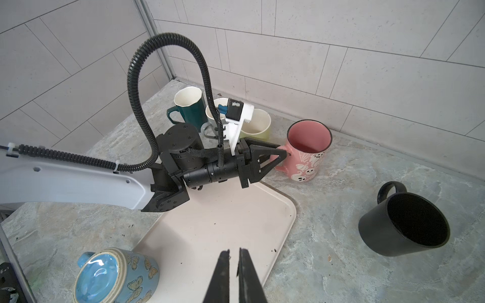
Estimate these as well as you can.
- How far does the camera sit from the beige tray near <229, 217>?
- About 0.401 m.
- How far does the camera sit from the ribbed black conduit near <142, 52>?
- About 0.139 m.
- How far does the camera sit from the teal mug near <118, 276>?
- About 0.261 m.
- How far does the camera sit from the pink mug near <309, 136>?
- About 0.388 m.
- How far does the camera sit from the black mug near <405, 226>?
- About 0.317 m.
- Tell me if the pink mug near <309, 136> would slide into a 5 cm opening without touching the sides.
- No.
